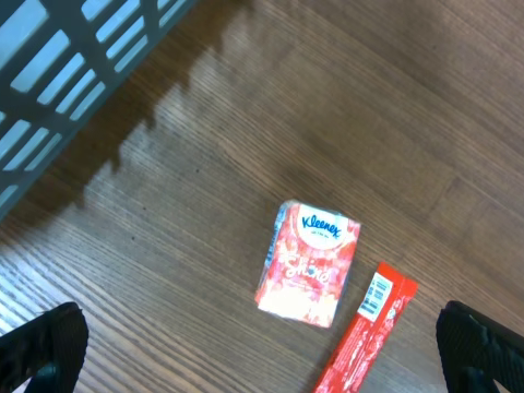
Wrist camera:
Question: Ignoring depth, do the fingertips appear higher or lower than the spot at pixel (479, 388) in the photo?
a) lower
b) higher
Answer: b

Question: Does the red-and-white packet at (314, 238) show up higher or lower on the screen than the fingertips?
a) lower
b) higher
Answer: b

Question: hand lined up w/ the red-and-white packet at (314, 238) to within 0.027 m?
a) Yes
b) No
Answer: b

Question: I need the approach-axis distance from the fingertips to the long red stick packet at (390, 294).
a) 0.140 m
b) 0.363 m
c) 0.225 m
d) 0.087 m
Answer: a

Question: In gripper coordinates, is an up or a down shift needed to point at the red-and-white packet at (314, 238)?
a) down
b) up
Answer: a

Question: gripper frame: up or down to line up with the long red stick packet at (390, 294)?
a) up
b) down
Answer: b

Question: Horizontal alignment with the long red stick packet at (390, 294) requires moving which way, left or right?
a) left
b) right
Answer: b

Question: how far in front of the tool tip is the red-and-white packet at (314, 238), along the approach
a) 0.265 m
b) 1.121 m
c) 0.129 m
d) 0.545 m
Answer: c

